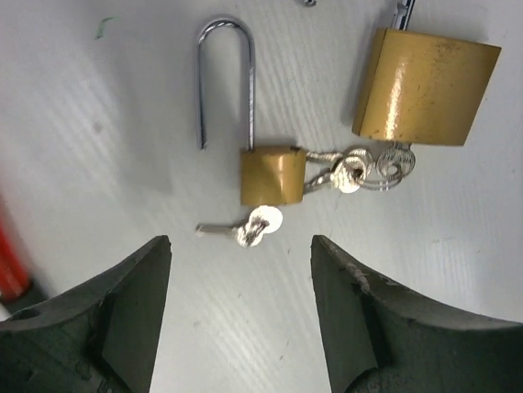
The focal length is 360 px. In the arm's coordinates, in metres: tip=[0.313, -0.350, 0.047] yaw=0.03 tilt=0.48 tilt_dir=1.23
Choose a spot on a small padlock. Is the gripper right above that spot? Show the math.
Small padlock: pixel (271, 174)
Spot straight below the gripper: (228, 209)
Offset right in the picture ≈ 0.019 m
Offset up in the picture ≈ 0.021 m
Picture right, in the arm's axes = (cos(yaw), sin(yaw)) = (cos(0.03), sin(0.03)) = (1.000, 0.030)
Picture up, in the arm's axes = (-sin(yaw), cos(yaw)) = (-0.030, 1.000)
Move = offset right · picture right + offset up · picture up = 0.019 · (1.000, 0.030) + 0.021 · (-0.030, 1.000) = (0.018, 0.022) m
Target = tip + move = (0.313, -0.350) + (0.018, 0.022) = (0.331, -0.328) m
Distance to move = √(0.018² + 0.022²) = 0.028 m
Lined up (within 0.02 m)? 0.028 ≥ 0.02, so no
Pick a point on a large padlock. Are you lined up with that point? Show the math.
Large padlock: pixel (424, 87)
Spot straight below the gripper: (228, 209)
Offset right in the picture ≈ 0.083 m
Offset up in the picture ≈ 0.058 m
Picture right, in the arm's axes = (cos(yaw), sin(yaw)) = (cos(0.03), sin(0.03)) = (1.000, 0.030)
Picture up, in the arm's axes = (-sin(yaw), cos(yaw)) = (-0.030, 1.000)
Move = offset right · picture right + offset up · picture up = 0.083 · (1.000, 0.030) + 0.058 · (-0.030, 1.000) = (0.081, 0.060) m
Target = tip + move = (0.313, -0.350) + (0.081, 0.060) = (0.394, -0.290) m
Distance to move = √(0.081² + 0.060²) = 0.101 m
Lined up (within 0.02 m)? 0.101 ≥ 0.02, so no
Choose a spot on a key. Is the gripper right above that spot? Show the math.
Key: pixel (394, 162)
Spot straight below the gripper: (228, 209)
Offset right in the picture ≈ 0.081 m
Offset up in the picture ≈ 0.022 m
Picture right, in the arm's axes = (cos(yaw), sin(yaw)) = (cos(0.03), sin(0.03)) = (1.000, 0.030)
Picture up, in the arm's axes = (-sin(yaw), cos(yaw)) = (-0.030, 1.000)
Move = offset right · picture right + offset up · picture up = 0.081 · (1.000, 0.030) + 0.022 · (-0.030, 1.000) = (0.080, 0.024) m
Target = tip + move = (0.313, -0.350) + (0.080, 0.024) = (0.393, -0.326) m
Distance to move = √(0.080² + 0.024²) = 0.084 m
Lined up (within 0.02 m)? 0.084 ≥ 0.02, so no
